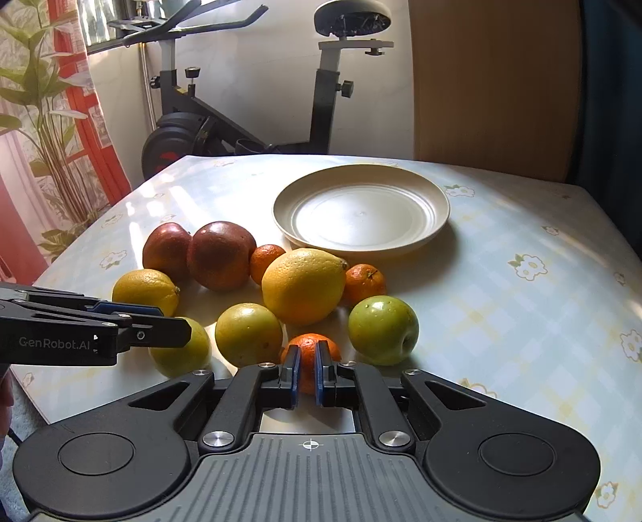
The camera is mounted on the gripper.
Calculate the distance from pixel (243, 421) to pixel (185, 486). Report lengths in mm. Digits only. 22
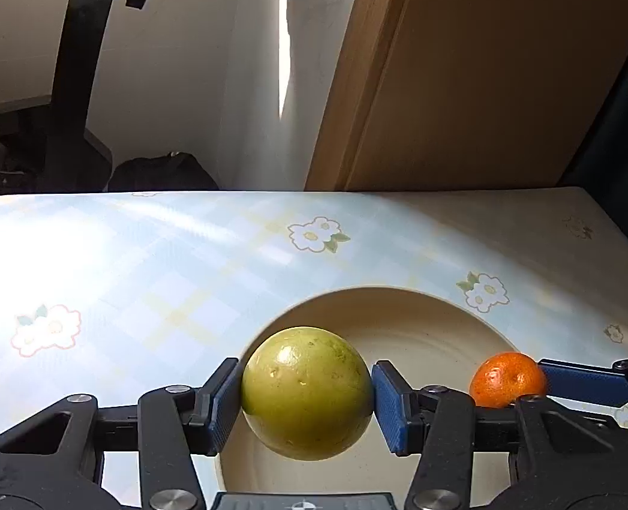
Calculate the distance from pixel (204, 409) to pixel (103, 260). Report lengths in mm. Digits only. 212
